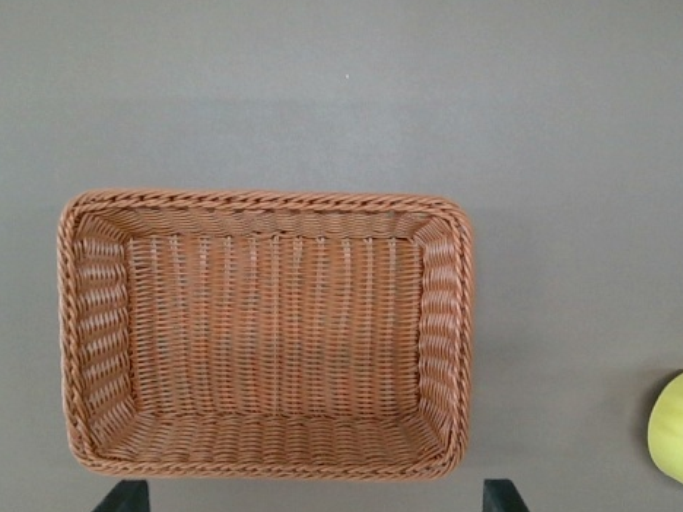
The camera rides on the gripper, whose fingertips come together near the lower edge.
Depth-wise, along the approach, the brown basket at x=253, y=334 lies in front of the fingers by 36.2 cm.
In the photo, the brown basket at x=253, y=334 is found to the left of the gripper.
